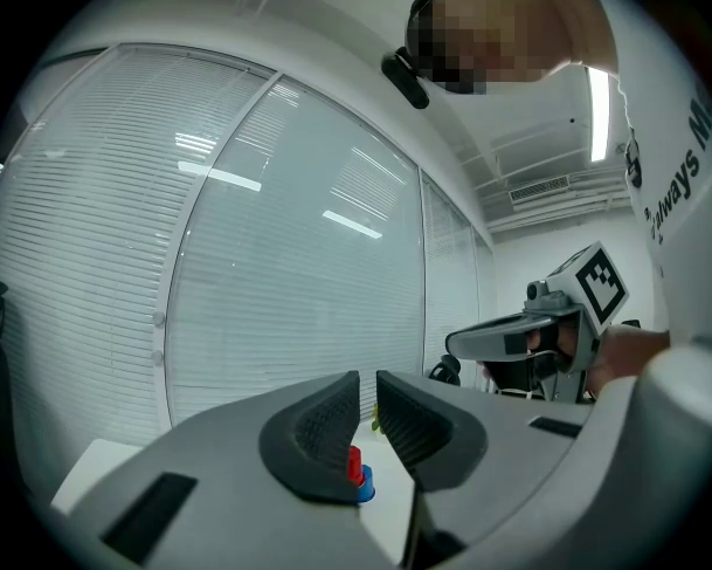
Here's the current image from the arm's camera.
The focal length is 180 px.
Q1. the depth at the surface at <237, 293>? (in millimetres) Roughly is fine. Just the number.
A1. 436

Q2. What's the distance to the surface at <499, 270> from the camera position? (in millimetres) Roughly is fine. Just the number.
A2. 2252

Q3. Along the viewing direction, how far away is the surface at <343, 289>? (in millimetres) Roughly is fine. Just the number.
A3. 639

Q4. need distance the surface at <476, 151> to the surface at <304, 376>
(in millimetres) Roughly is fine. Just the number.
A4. 2867

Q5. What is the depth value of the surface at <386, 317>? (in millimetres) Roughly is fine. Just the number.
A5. 750

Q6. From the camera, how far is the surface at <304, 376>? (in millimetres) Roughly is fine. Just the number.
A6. 515

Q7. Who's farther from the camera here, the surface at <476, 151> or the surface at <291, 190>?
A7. surface at <476, 151>

